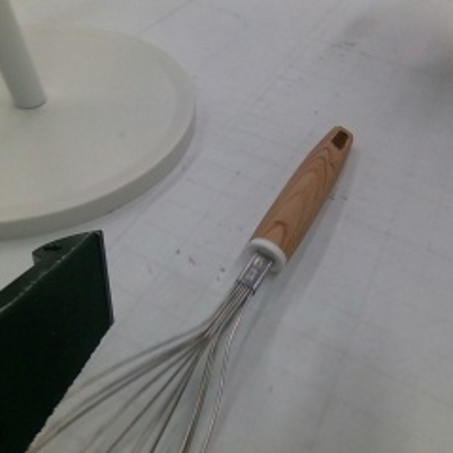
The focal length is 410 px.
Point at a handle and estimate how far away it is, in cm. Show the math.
Position in the image: (302, 195)
Opposite edges: (290, 180), (323, 202)
Size in pixels = sqrt((323 - 290)^2 + (202 - 180)^2) = 40 px
True size ≈ 2.2 cm
Depth = focal length * true size / size in pixels = 410 * 2.2 / 40 = 22.6 cm
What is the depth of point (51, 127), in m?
0.245
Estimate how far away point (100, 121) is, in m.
0.253
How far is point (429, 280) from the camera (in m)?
0.212
